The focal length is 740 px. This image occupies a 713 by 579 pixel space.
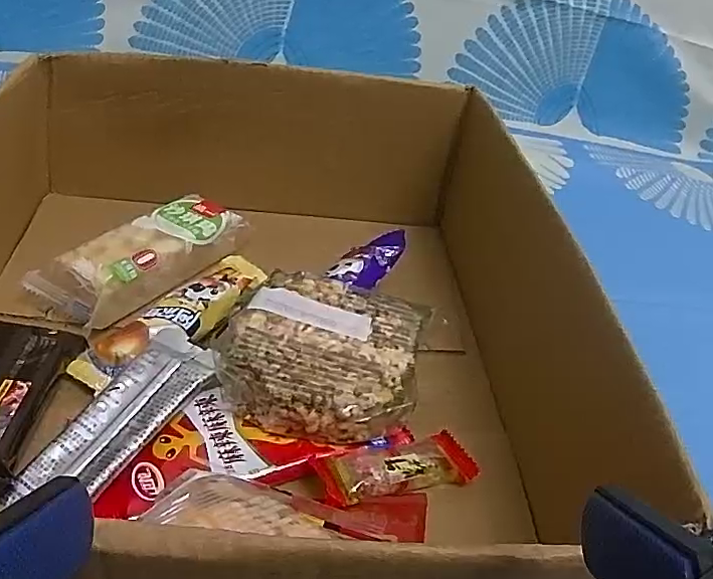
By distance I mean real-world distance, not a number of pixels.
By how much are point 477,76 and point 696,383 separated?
15.39 inches

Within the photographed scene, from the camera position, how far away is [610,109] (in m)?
0.730

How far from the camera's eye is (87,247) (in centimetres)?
37.6

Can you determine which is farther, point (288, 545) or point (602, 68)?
point (602, 68)

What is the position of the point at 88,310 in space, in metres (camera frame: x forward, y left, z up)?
(0.358, 0.133, -0.010)

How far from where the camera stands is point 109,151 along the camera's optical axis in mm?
456

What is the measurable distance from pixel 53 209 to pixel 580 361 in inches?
13.37

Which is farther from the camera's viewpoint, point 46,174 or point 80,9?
point 80,9

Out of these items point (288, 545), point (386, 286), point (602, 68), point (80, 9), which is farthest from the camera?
point (602, 68)

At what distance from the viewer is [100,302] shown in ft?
1.165

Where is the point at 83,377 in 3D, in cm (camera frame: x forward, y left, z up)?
(33.2, 12.6, -4.0)

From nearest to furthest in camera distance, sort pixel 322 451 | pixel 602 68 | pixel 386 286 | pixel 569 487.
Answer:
pixel 569 487, pixel 322 451, pixel 386 286, pixel 602 68

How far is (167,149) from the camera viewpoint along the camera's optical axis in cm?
45.8

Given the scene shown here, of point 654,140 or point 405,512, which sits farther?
point 654,140

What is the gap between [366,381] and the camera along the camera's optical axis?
31.2 centimetres

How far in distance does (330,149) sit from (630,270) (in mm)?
247

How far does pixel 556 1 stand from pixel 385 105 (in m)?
0.340

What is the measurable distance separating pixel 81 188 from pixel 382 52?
33.9 cm

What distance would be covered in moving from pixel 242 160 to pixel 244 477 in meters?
0.237

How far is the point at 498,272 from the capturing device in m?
0.380

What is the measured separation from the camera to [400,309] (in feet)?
1.155

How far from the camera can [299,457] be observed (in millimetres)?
304

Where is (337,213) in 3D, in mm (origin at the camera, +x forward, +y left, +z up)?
(492, 12, 50)
